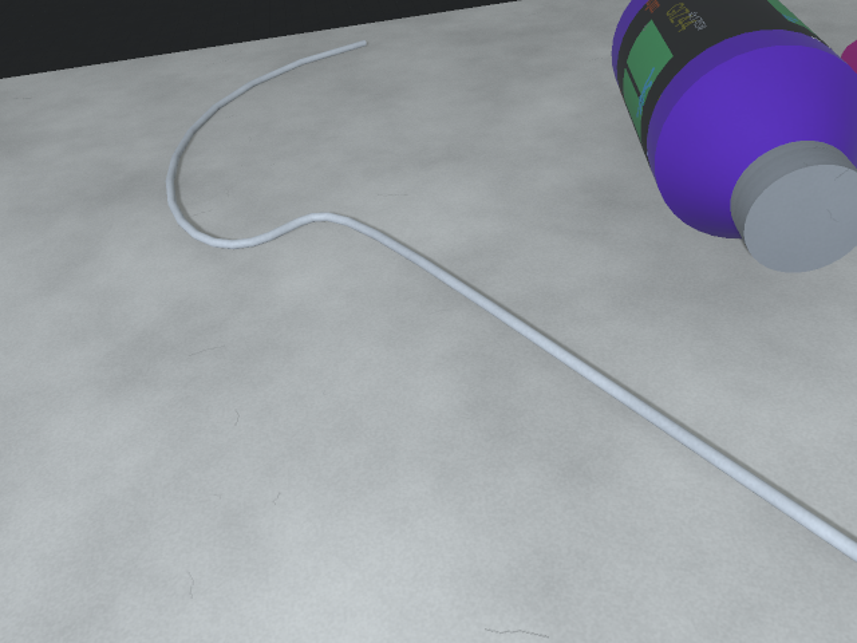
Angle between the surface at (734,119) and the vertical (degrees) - 41 deg
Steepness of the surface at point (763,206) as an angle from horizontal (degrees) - 90 deg
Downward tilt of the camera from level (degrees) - 37 deg
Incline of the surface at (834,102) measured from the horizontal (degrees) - 45 deg
